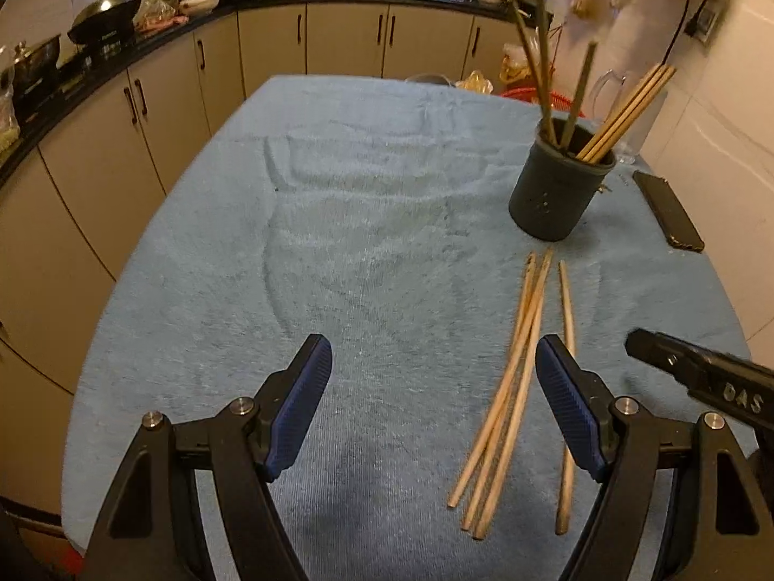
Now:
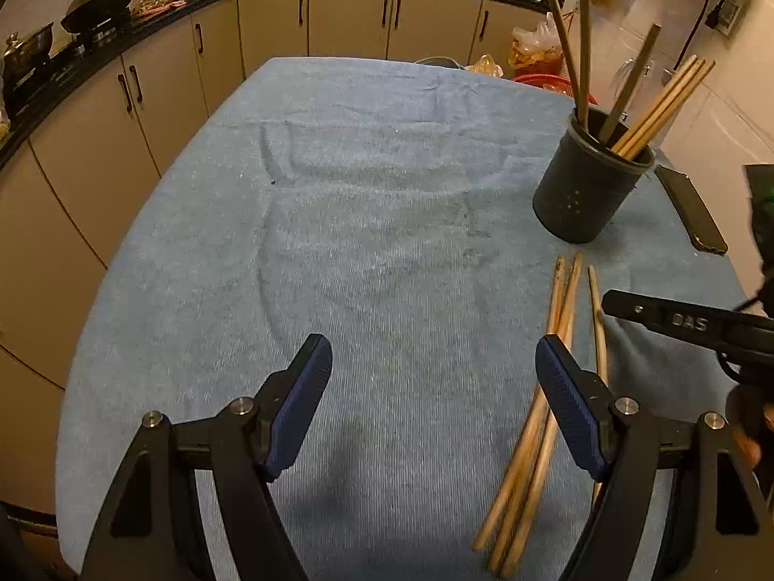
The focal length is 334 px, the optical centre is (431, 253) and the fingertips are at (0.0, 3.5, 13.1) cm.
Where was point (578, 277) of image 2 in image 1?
[547, 270]
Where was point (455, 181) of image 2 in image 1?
[438, 188]
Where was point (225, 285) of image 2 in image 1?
[234, 275]
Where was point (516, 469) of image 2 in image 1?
[487, 432]
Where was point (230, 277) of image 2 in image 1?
[238, 269]
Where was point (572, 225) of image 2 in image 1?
[543, 224]
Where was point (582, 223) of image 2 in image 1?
[553, 222]
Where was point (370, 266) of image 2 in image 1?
[361, 259]
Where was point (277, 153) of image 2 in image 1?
[279, 163]
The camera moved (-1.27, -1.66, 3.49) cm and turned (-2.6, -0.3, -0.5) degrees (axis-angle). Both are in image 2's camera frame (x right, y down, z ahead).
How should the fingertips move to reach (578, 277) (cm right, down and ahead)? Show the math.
Same point in image 1: (547, 270)
Lens distortion: too large to triangulate
Estimated depth ≈ 25.6 cm
Right of the camera ≈ 12.1 cm
Down from the camera ≈ 2.0 cm
From the fingertips = (right, down, depth) - fingertips = (12.1, 2.0, 25.6) - (0.0, 3.5, 13.1) = (12.1, -1.5, 12.5) cm
If I closed now, would that point be between the fingertips? no
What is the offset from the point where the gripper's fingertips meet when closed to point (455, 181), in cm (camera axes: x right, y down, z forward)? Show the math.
Same point in image 1: (438, 188)
Lens distortion: small
Corrected for the turn = (438, 188) rotated by (2.6, 0.3, 0.5) degrees = (440, 172)
Disparity in x = 440 - 455 = -15 px
Pixels from centre = 440 - 431 = 9 px
Depth = (focal length * move right - pixels from centre * move ahead) / disparity = (334 * (-1.27) - 9 * 3.49) / (-15) = (-424.18 - 31.41) / (-15) = -455.59 / (-15) = 30.4 cm
Right of the camera = (x - centre x) * depth / focal length = (455 - 431) * 30.4 / 334 = 2.2 cm
Down from the camera = (y - centre y) * depth / focal length = (181 - 253) * 30.4 / 334 = -6.6 cm
From the fingertips = (right, down, depth) - fingertips = (2.2, -6.6, 30.4) - (0.0, 3.5, 13.1) = (2.2, -10.1, 17.3) cm
If I closed now, would that point be between the fingertips? no
